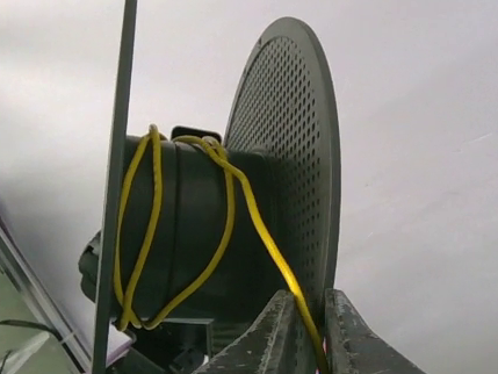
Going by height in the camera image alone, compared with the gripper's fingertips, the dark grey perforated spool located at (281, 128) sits higher.
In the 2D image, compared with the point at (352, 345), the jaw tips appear higher.
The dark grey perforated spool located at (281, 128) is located 8.2 cm from the end effector's fingertips.
